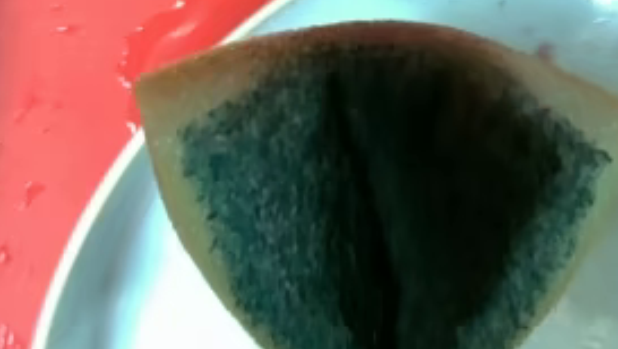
[request] Grasp planning: width of the folded sponge located at column 390, row 207?
[reply] 4.4 centimetres
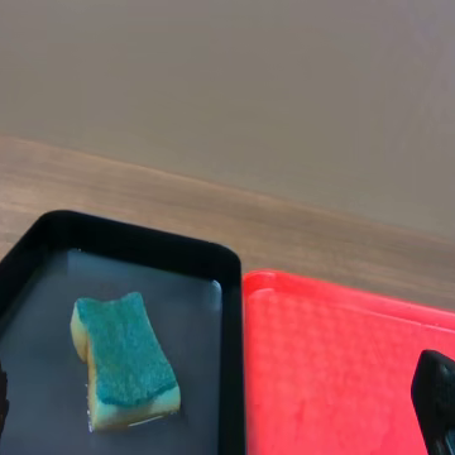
[request] Grasp planning: width of the green-topped yellow sponge located at column 125, row 362?
[reply] 4.9 centimetres
